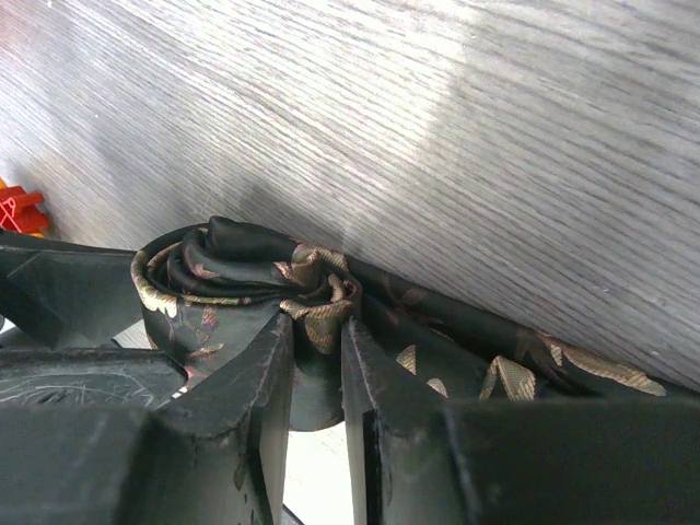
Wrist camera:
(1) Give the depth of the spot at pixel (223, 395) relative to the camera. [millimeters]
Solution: 81 mm
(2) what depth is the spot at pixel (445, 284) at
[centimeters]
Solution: 14 cm
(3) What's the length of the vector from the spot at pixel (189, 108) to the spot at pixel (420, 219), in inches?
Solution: 4 in
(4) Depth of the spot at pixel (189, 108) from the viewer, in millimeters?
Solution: 166 mm
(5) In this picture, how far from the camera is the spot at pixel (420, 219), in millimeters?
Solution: 130 mm
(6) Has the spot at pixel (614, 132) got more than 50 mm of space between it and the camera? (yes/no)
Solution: yes
